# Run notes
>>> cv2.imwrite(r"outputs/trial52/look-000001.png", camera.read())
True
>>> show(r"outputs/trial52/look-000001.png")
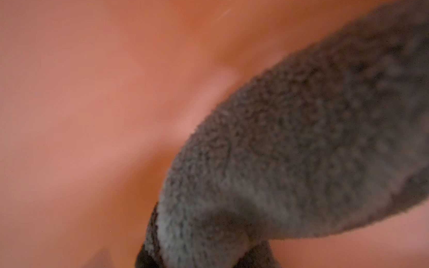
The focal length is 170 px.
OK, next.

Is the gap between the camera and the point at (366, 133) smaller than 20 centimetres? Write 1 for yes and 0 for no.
1
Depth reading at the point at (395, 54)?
Approximately 7.5 centimetres.
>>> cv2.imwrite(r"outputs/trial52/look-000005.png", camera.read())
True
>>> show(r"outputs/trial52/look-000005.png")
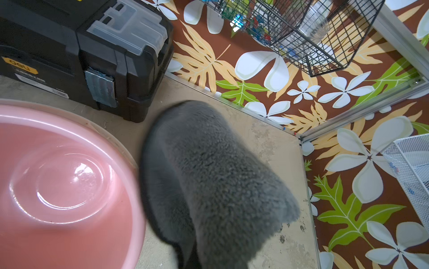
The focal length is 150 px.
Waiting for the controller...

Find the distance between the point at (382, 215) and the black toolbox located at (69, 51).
About 79.0 centimetres.
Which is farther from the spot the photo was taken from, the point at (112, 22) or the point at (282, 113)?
Looks like the point at (282, 113).
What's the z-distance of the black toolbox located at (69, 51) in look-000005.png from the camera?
Approximately 22.8 centimetres.
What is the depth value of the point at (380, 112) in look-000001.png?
Close to 7.3 centimetres.
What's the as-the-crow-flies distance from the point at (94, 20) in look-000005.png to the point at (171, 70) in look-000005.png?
Straight line: 28.5 centimetres.
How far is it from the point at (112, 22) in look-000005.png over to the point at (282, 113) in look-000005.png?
~59.2 centimetres
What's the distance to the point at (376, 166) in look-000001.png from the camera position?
Looks like 7.4 centimetres.
